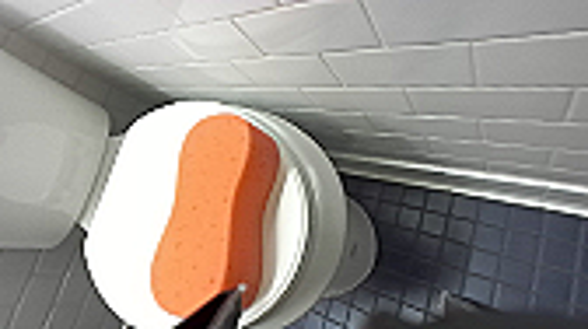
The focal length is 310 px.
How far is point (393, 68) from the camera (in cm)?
34.5
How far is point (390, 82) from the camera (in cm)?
37.5
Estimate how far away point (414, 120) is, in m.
0.452
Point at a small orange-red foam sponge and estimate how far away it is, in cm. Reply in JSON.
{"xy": [208, 260], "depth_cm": 31.4}
